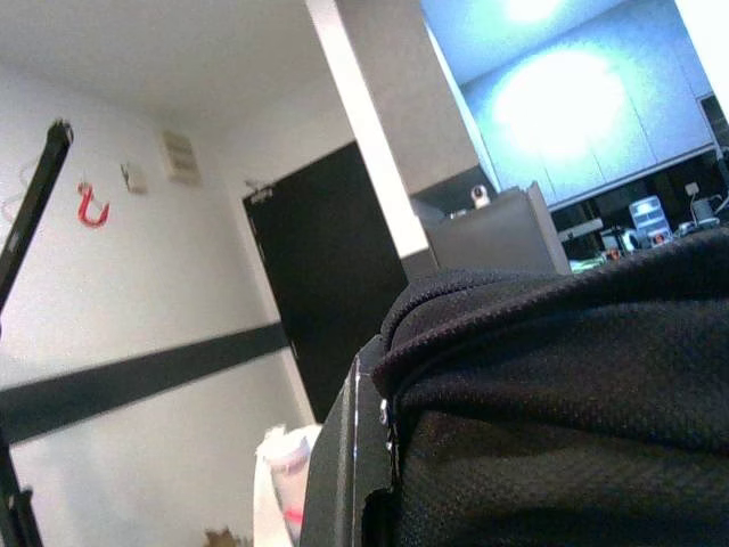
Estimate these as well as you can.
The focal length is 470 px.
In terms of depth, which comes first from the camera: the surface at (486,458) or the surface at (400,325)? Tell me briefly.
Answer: The nearer one is the surface at (486,458).
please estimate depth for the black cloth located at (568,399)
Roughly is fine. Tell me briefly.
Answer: That's 60 mm.
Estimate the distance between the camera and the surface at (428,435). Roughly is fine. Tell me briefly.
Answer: About 70 mm.
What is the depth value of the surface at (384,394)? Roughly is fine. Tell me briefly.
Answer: Roughly 79 mm.
